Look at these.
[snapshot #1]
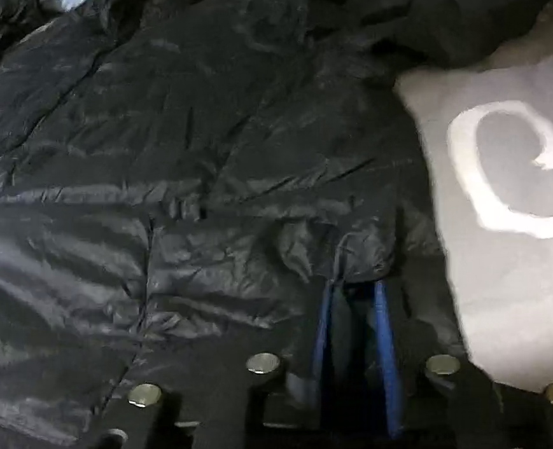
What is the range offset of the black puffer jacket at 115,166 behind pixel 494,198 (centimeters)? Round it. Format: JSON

{"answer_cm": 4}

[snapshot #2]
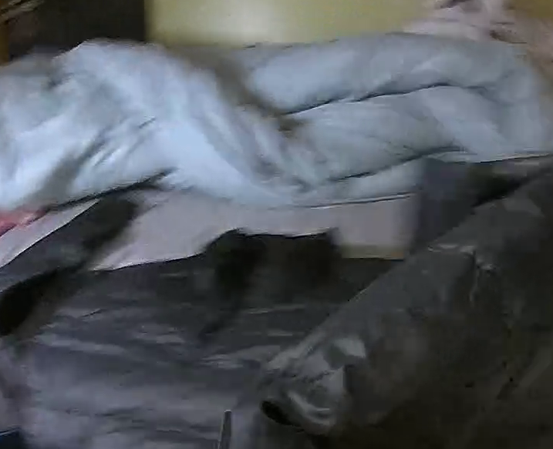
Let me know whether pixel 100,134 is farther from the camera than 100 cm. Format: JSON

{"answer": false}

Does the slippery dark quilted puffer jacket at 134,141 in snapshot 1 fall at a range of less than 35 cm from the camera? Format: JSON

{"answer": true}

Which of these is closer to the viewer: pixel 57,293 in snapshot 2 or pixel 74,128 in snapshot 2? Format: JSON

{"answer": "pixel 57,293 in snapshot 2"}

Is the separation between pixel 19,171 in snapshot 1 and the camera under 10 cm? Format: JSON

{"answer": false}

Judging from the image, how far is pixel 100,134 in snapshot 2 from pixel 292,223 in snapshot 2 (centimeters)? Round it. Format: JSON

{"answer_cm": 43}

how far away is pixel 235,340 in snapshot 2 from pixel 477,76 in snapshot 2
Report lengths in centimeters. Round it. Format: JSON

{"answer_cm": 55}

